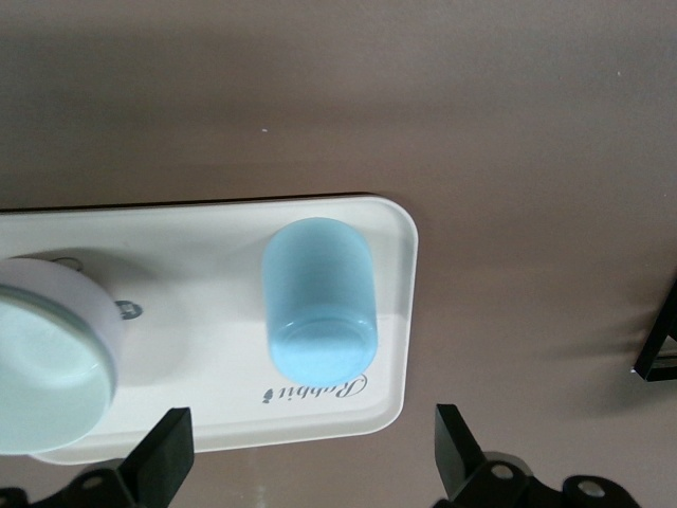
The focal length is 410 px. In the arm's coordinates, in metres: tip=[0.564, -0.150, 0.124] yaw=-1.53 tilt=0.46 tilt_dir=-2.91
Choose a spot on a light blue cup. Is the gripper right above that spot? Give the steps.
Light blue cup: at (318, 269)
Going straight down, the gripper lands at: (311, 340)
Offset right in the image ~ 0.006 m
Offset up in the image ~ 0.020 m
Image right, in the arm's axes = (cos(yaw), sin(yaw)) = (cos(-1.53), sin(-1.53)) = (0.041, -0.999)
Image up, in the arm's axes = (-sin(yaw), cos(yaw)) = (0.999, 0.041)
Move = offset right * image right + offset up * image up = 0.006 * (0.041, -0.999) + 0.020 * (0.999, 0.041) = (0.020, -0.005) m
Target = tip + move = (0.564, -0.150) + (0.020, -0.005) = (0.584, -0.155) m
Distance to move = sqrt(0.020**2 + (-0.005)**2) = 0.021 m
Lined up (within 0.02 m)? 0.021 >= 0.02, so no
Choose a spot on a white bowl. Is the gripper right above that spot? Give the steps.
White bowl: at (59, 322)
Going straight down, the gripper lands at: (311, 340)
Offset right in the image ~ -0.131 m
Offset up in the image ~ 0.002 m
Image right, in the arm's axes = (cos(yaw), sin(yaw)) = (cos(-1.53), sin(-1.53)) = (0.041, -0.999)
Image up, in the arm's axes = (-sin(yaw), cos(yaw)) = (0.999, 0.041)
Move = offset right * image right + offset up * image up = -0.131 * (0.041, -0.999) + 0.002 * (0.999, 0.041) = (-0.003, 0.131) m
Target = tip + move = (0.564, -0.150) + (-0.003, 0.131) = (0.561, -0.019) m
Distance to move = sqrt((-0.003)**2 + 0.131**2) = 0.131 m
Lined up (within 0.02 m)? 0.131 >= 0.02, so no
